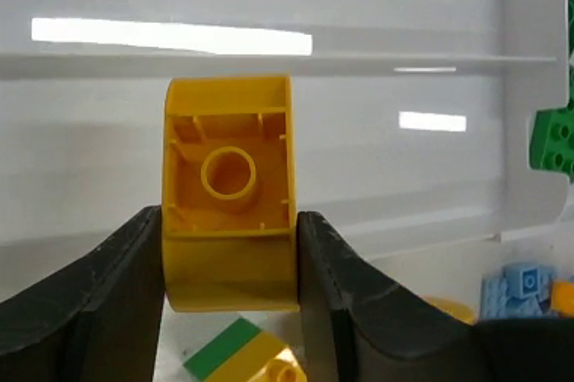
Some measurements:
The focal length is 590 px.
### To grasp the small yellow lego at 228,165, what opening width is needed?
A. 0.7 inches B. 1.2 inches
B. 1.2 inches

### Roughly how long would you say the small yellow lego at 228,165 is?
A. 2.3 inches B. 8.4 inches C. 5.5 inches D. 3.5 inches
A. 2.3 inches

### What's the depth to the small yellow lego at 228,165?
A. 5.8 inches B. 9.2 inches
A. 5.8 inches

